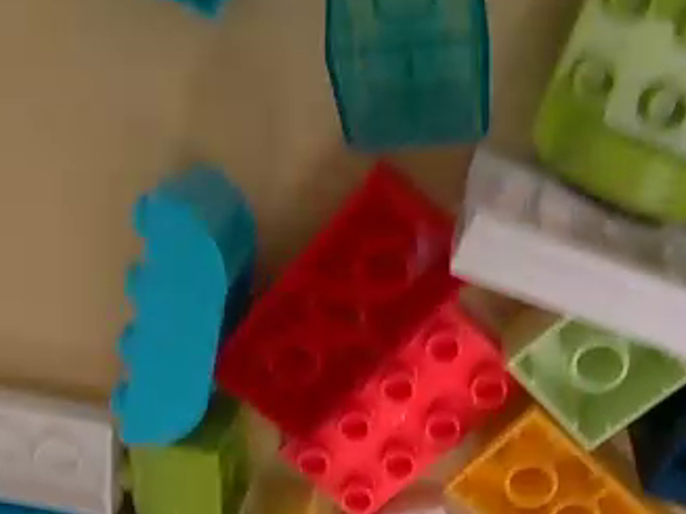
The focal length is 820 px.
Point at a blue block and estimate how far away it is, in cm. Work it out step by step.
Position in the image: (408, 26)
Edges: (325, 48), (488, 32)
Size in pixels = √((488 - 325)² + (48 - 32)²) = 164 px
True size ≈ 3.4 cm
Distance from the camera = focal length · true size / size in pixels = 820 · 3.4 / 164 = 17.0 cm
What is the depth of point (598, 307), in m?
0.17
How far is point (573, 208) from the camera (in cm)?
17.2
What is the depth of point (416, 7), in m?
0.17
